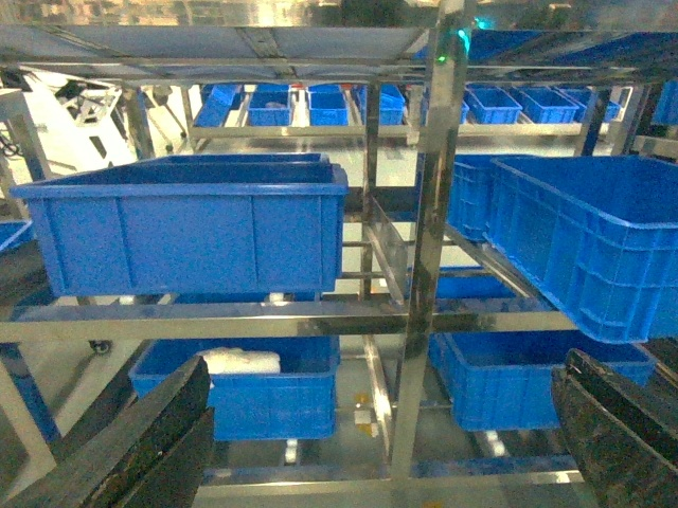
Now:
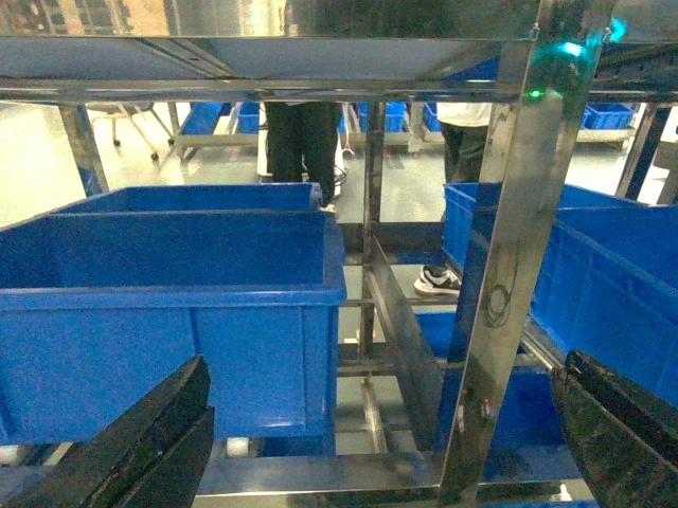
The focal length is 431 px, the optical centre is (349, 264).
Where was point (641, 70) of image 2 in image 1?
[540, 51]
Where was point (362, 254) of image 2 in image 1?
[362, 213]
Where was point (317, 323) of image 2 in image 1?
[329, 207]
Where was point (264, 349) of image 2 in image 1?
[296, 226]
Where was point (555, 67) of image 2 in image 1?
[451, 43]
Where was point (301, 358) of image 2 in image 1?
[319, 232]
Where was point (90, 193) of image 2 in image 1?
[143, 157]
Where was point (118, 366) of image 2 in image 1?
[203, 237]
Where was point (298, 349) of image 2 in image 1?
[317, 226]
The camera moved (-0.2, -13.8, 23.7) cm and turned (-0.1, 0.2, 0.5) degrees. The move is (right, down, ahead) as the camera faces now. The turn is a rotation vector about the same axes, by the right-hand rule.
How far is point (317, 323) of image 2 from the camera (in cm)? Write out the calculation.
Match in image 1: (329, 207)
Lens distortion: small
Without the rotation = (329, 207) rotated by (0.1, -0.2, -0.5) degrees = (327, 206)
Shift in y = 206 − 323 = -117 px
Pixels from centre = 206 − 264 = -58 px
Depth = (focal length × move down − pixels from centre × move ahead) / shift = (431 × (-13.8) − (-58) × 23.7) / (-117) = (-5947.8 − (-1374.6)) / (-117) = -4573.2 / (-117) = 39.1 cm
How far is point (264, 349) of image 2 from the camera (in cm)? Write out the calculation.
Match in image 1: (296, 226)
Lens distortion: small
Without the rotation = (296, 226) rotated by (0.1, -0.2, -0.5) degrees = (294, 226)
Shift in y = 226 − 349 = -123 px
Pixels from centre = 226 − 264 = -38 px
Depth = (focal length × move down − pixels from centre × move ahead) / shift = (431 × (-13.8) − (-38) × 23.7) / (-123) = (-5947.8 − (-900.6)) / (-123) = -5047.2 / (-123) = 41.0 cm
